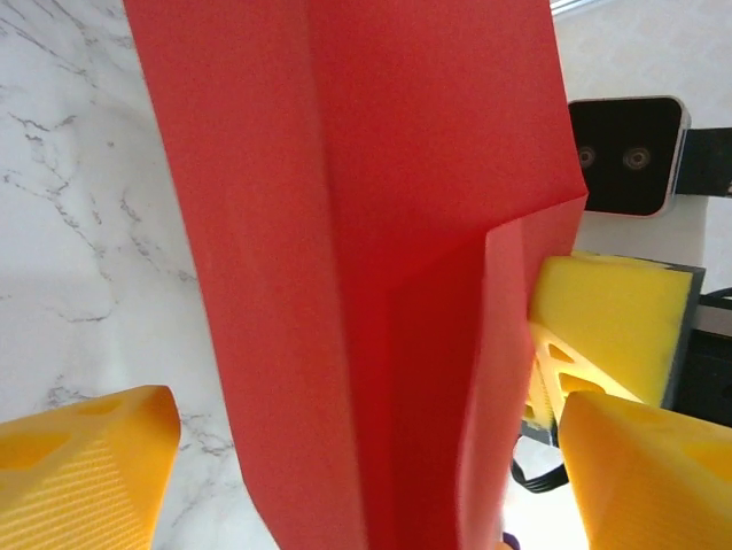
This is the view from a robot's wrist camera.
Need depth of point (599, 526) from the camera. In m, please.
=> Relative to the camera, point (599, 526) sits at a depth of 0.079 m.
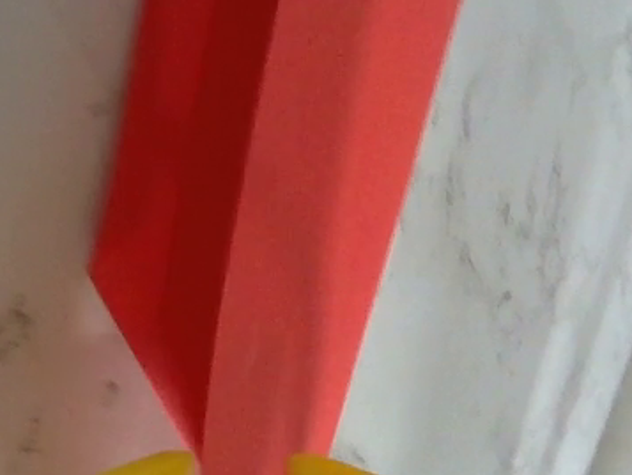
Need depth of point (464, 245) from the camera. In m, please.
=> Relative to the camera, point (464, 245) sits at a depth of 0.233 m.
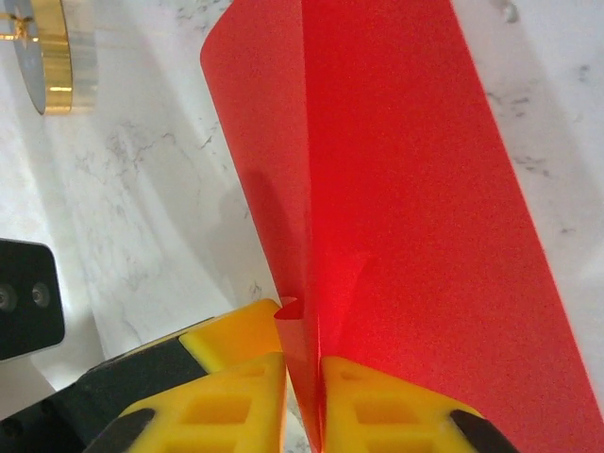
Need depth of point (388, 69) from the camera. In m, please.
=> Relative to the camera, point (388, 69) sits at a depth of 0.088 m.
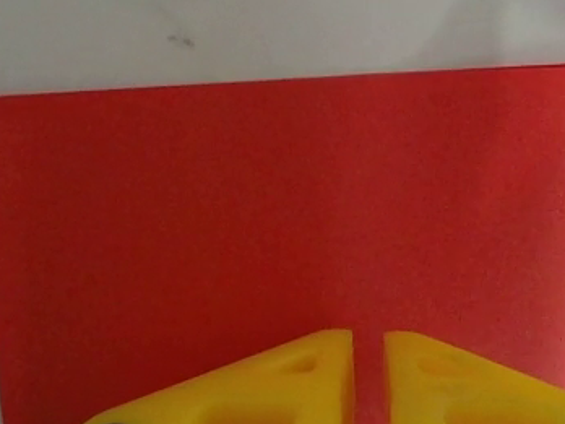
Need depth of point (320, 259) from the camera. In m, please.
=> Relative to the camera, point (320, 259) sits at a depth of 0.086 m.
